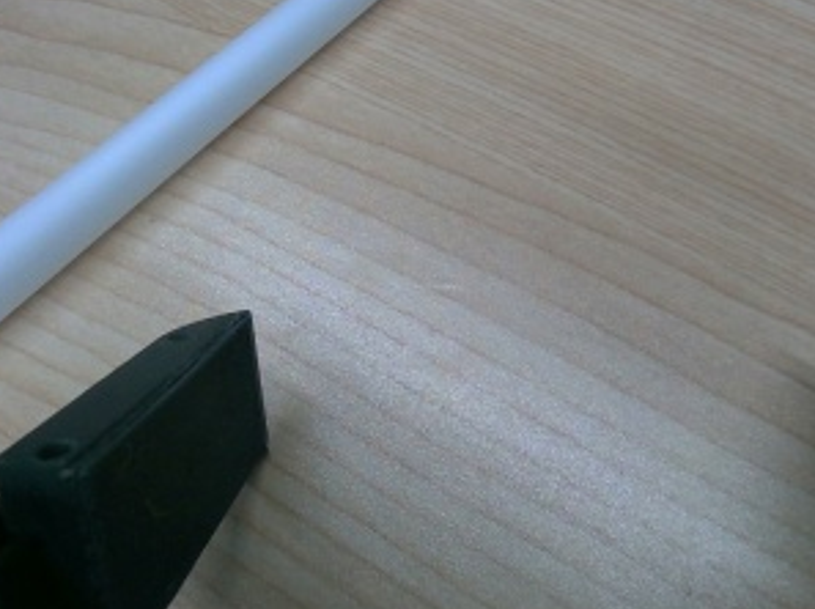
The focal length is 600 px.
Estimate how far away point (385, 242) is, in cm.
11.4
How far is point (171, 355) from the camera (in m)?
0.069
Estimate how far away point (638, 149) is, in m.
0.123
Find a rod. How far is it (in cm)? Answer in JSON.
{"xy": [146, 141], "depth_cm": 11.4}
